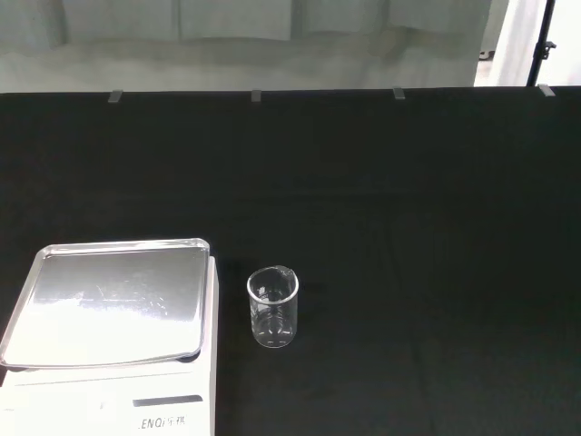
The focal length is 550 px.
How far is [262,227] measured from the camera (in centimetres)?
75.1

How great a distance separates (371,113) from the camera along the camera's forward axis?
3.236 feet

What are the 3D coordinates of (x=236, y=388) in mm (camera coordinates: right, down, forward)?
(-57, 172, 563)

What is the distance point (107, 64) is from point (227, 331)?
728 mm

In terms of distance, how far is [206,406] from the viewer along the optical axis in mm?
494

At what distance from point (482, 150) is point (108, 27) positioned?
2.416ft

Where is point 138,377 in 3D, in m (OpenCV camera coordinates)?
(-0.140, 0.144, 0.505)

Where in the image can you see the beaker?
(274, 306)

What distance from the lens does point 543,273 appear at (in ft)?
2.257

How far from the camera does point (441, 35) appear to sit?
1.140 m

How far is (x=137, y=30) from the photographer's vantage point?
42.93 inches

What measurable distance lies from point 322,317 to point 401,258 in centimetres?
14.2

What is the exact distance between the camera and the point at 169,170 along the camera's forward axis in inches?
33.68

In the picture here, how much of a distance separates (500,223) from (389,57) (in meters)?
0.526

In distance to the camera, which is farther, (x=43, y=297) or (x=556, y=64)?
(x=556, y=64)

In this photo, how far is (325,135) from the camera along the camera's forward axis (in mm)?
931

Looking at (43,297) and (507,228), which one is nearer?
(43,297)

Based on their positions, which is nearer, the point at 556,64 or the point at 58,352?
the point at 58,352
